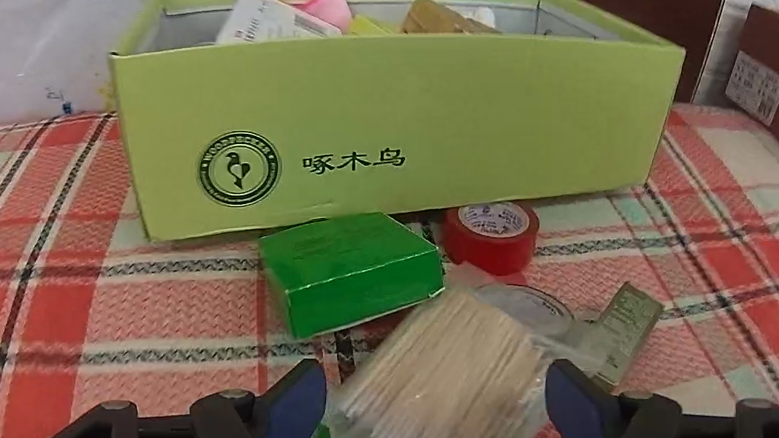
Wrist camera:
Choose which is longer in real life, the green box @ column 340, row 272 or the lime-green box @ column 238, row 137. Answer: The lime-green box
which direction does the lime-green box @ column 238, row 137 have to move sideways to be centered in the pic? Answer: Right
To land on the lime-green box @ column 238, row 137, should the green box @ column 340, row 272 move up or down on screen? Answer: Up
